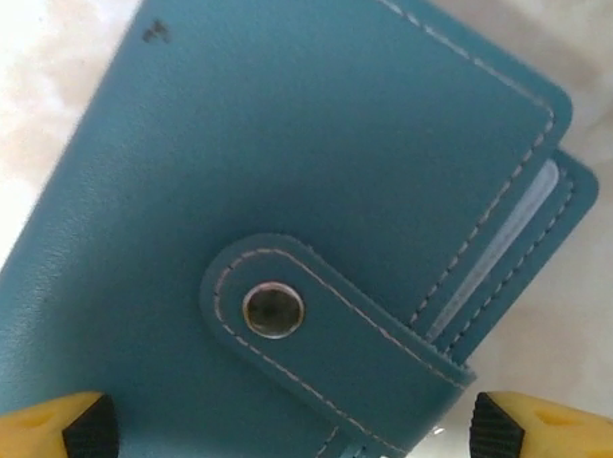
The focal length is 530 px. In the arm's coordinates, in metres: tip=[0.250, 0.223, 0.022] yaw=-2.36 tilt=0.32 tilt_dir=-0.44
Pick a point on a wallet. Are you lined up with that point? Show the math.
Wallet: at (264, 162)
Spot straight below the gripper: (296, 419)
Gap right in the image ≈ -0.004 m
Gap up in the image ≈ 0.046 m
Image right, in the arm's axes = (cos(yaw), sin(yaw)) = (cos(-2.36), sin(-2.36)) = (-0.710, -0.704)
Image up, in the arm's axes = (-sin(yaw), cos(yaw)) = (0.704, -0.710)
Move = gap right × image right + gap up × image up = -0.004 × (-0.710, -0.704) + 0.046 × (0.704, -0.710) = (0.035, -0.030) m
New position = tip + move = (0.250, 0.223) + (0.035, -0.030) = (0.285, 0.193) m
Length of the move = √(0.035² + (-0.030)²) = 0.046 m
Lined up (within 0.02 m)? 0.046 ≥ 0.02, so no
